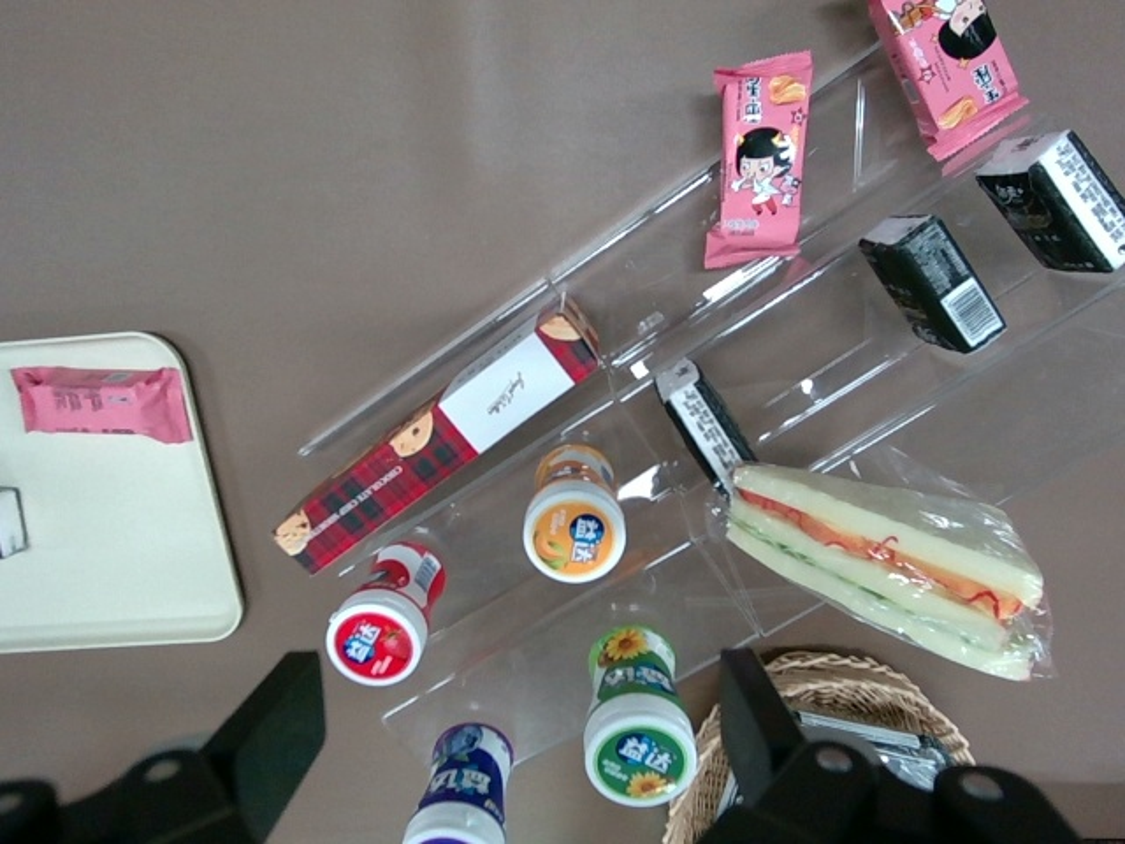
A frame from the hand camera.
Operator: which one is shorter in length in real life, the small black carton at (705, 417) or the sandwich?
Robot: the small black carton
Operator: Versus the small black carton at (705, 417), is the sandwich further right or further left in the image?
Robot: right
Operator: Which direction in the image, down or up, should the small black carton at (705, 417) be moved toward the sandwich?
Robot: down
